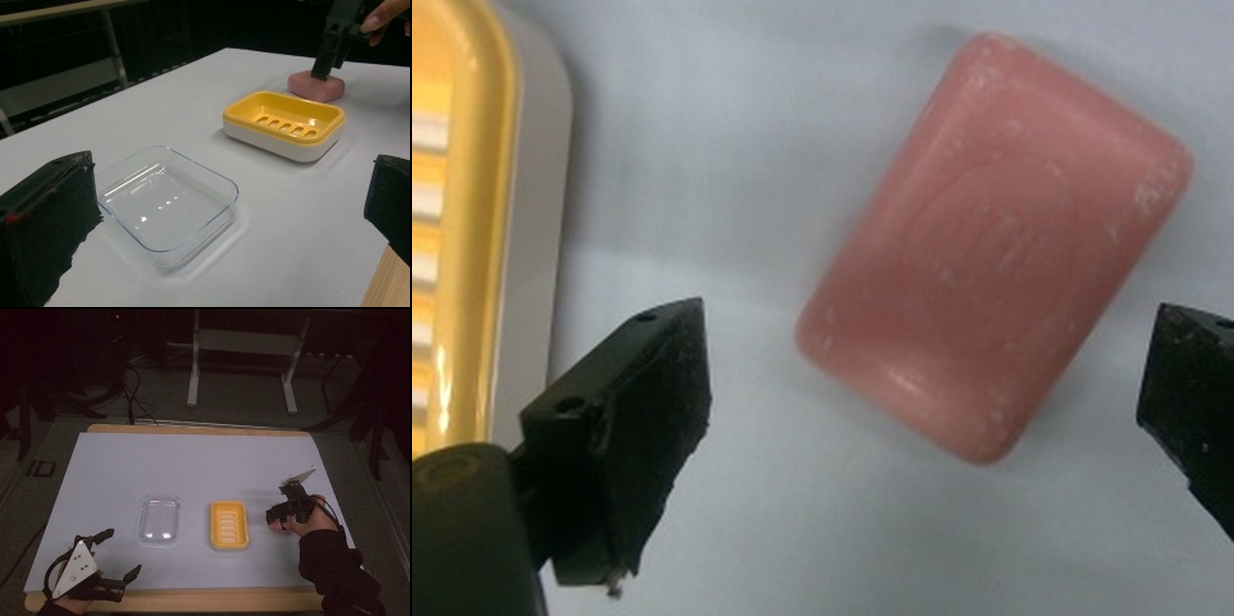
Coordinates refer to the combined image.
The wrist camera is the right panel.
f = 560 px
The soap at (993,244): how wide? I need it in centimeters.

5.2 centimeters

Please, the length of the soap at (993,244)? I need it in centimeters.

7.7 centimeters

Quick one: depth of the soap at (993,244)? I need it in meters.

0.110 meters

